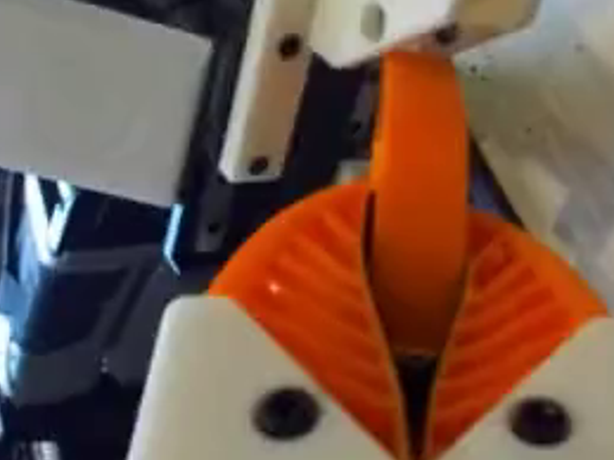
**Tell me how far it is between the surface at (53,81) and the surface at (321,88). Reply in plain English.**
Roughly 81 mm in a straight line.

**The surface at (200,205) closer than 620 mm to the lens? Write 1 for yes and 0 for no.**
1

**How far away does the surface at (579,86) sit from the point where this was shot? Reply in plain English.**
It's roughly 383 mm from the lens.

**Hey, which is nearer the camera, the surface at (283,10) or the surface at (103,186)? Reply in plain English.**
The surface at (283,10), by the look of it.

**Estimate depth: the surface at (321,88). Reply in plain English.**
The camera is 263 mm from the surface at (321,88).

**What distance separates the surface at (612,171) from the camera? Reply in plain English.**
I'd say 371 mm.

